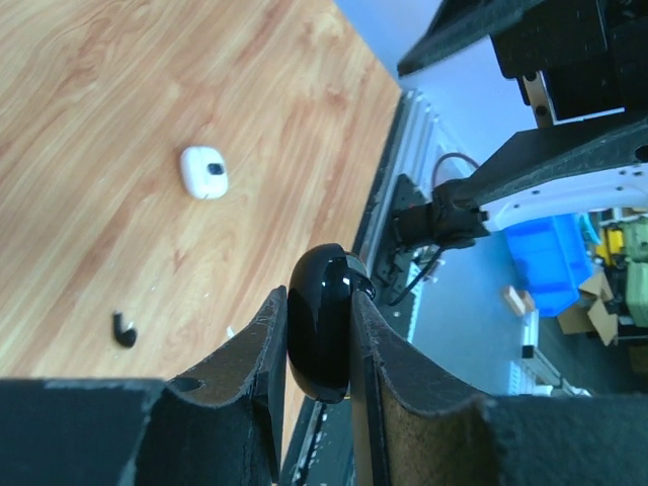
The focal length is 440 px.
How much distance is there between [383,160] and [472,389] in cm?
65.4

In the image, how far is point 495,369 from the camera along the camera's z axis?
0.829 metres

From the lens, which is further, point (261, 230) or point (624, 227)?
point (624, 227)

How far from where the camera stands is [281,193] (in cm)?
53.1

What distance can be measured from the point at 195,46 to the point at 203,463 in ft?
1.679

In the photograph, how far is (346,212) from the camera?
611mm

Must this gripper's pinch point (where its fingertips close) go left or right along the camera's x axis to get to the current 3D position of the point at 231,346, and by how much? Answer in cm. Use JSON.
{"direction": "left", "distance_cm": 1.9}

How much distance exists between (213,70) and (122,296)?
0.272 metres

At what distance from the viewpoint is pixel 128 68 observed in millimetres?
421

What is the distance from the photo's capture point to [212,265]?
44.3 cm

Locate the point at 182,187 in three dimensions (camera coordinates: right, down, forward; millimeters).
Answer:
(-141, -55, 436)

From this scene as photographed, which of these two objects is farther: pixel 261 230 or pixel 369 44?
pixel 369 44

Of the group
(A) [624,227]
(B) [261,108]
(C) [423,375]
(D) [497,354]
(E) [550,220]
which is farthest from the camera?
(A) [624,227]

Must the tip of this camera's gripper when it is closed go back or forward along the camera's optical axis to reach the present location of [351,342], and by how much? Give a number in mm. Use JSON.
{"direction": "back", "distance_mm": 20}

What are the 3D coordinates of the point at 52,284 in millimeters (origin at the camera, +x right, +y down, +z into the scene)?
(-212, 32, 338)

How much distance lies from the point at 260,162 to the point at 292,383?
25.5 centimetres

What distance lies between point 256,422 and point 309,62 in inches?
24.33

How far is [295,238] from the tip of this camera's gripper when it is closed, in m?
0.386

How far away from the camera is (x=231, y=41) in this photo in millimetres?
523

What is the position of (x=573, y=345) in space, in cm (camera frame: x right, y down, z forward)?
(204.9, 84.3, 355.6)

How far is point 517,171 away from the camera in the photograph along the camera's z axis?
199 mm

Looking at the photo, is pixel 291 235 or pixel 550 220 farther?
pixel 550 220

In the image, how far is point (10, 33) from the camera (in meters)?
0.353

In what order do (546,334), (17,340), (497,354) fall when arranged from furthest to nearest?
(546,334)
(497,354)
(17,340)

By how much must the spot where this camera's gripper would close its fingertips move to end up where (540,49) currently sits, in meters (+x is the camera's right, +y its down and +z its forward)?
(0.103, -0.110, 0.055)

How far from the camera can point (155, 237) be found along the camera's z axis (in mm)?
406

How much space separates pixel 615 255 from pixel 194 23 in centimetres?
433.5
